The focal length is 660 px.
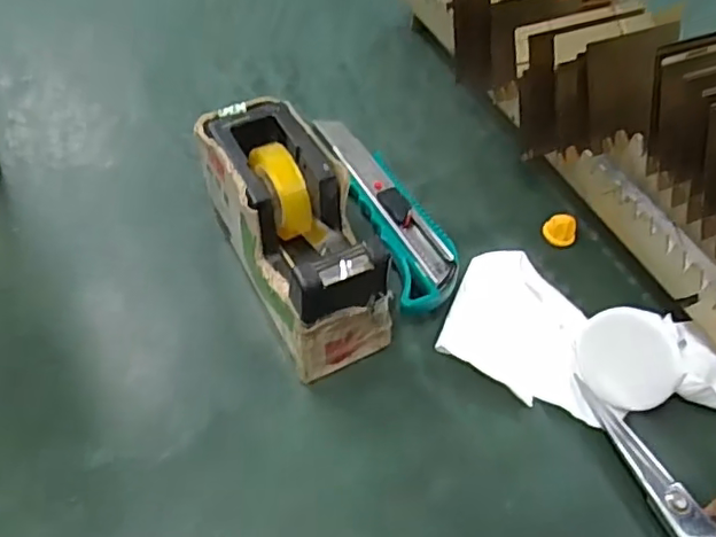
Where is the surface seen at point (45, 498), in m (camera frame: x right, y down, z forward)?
(-0.141, 0.104, 0.299)

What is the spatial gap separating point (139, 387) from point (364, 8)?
0.375 m

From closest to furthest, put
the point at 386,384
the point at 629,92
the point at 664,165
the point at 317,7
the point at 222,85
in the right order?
the point at 386,384 → the point at 664,165 → the point at 629,92 → the point at 222,85 → the point at 317,7

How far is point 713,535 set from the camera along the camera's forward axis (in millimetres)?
312

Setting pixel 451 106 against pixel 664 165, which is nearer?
pixel 664 165

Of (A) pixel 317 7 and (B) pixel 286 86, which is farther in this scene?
(A) pixel 317 7

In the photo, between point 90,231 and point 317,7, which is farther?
point 317,7

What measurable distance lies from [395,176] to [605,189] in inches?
5.22

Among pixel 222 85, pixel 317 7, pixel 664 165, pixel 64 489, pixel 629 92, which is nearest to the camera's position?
pixel 64 489

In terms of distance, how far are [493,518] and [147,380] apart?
18.6cm

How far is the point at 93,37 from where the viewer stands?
1.611ft

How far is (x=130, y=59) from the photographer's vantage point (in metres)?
0.486

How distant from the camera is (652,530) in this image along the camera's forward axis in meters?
0.317

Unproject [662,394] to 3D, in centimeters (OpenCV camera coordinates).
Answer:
(15.5, 6.4, 33.7)

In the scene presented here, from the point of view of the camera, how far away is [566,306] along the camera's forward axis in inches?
15.21

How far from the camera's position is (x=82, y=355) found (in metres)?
0.341

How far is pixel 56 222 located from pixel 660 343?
0.348m

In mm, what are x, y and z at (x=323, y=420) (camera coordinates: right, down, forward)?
(-18, 79, 345)

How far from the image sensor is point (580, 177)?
42.0 centimetres

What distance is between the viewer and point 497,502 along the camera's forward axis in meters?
0.322

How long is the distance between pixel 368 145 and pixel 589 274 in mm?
172

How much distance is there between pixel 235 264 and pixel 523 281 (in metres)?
0.171

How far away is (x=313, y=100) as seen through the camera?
19.50 inches
